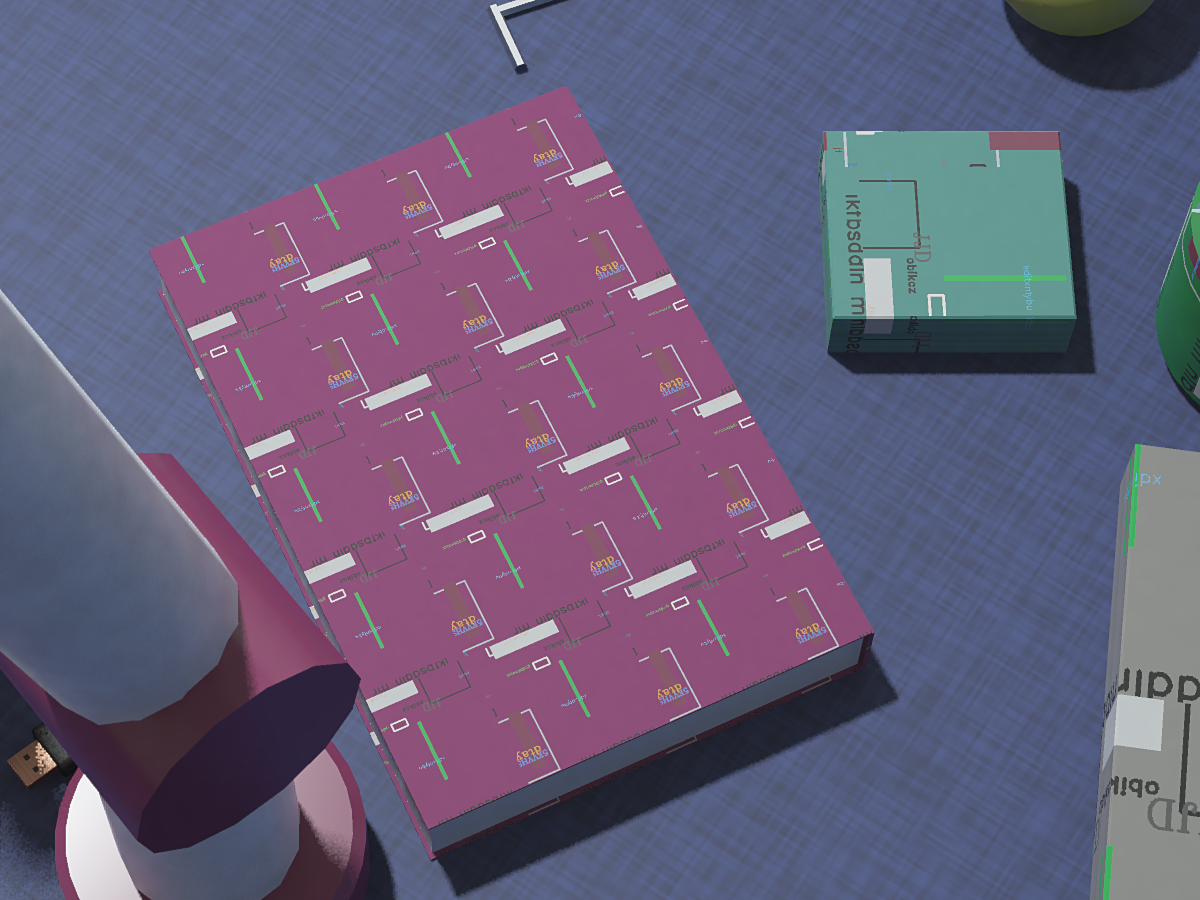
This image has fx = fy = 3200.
Query: distance from camera to the box seen at x=945, y=242? I need it in mm.
Result: 1122 mm
Query: If I'm looking through this camera, how far away is the book seen at x=507, y=468? I need it in mm.
Result: 1074 mm
Query: i need the depth for the spot at pixel x=1179, y=485
I need it in mm.
Result: 1073 mm
